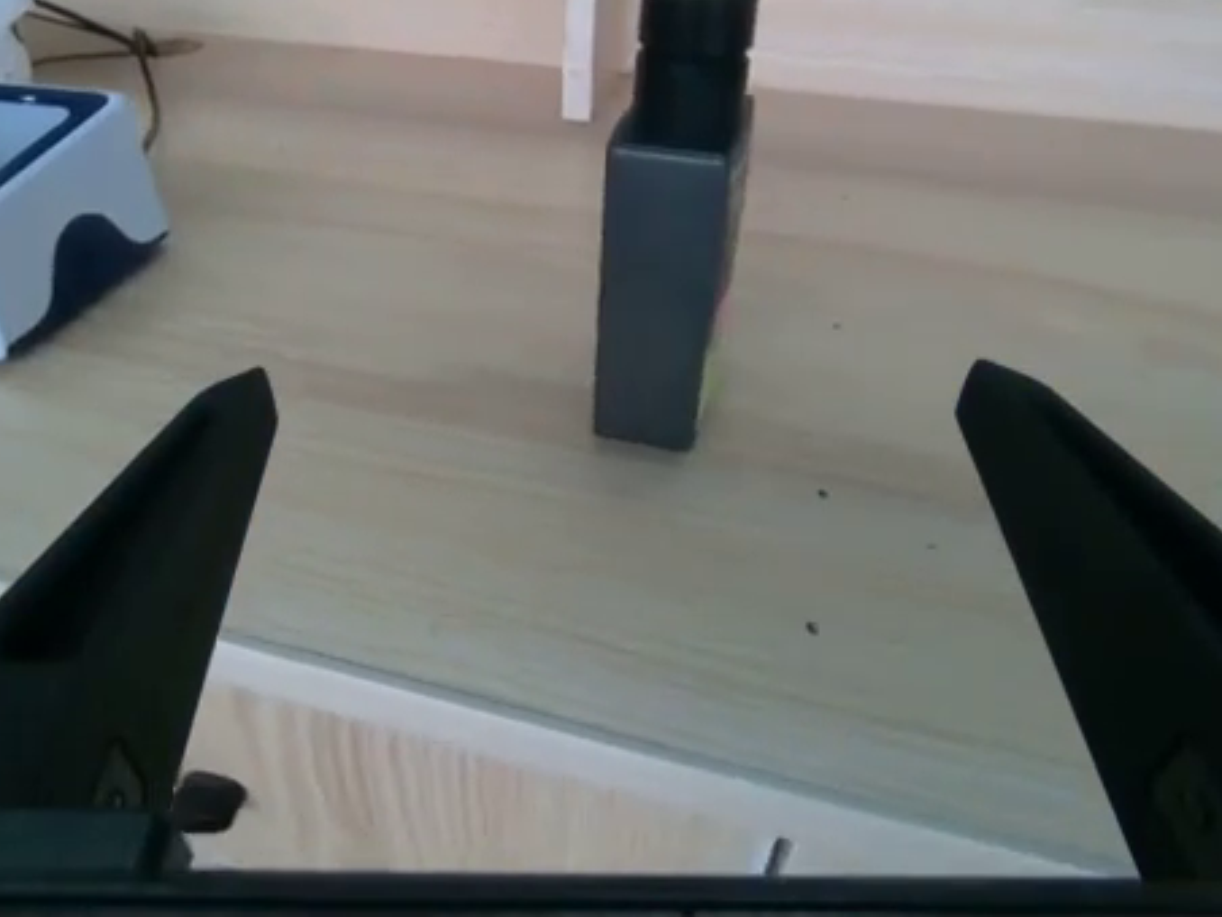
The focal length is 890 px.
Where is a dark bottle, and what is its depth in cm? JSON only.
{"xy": [679, 142], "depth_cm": 23.4}
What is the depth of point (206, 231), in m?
0.42
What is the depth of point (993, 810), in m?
0.20
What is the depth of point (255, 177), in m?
0.47
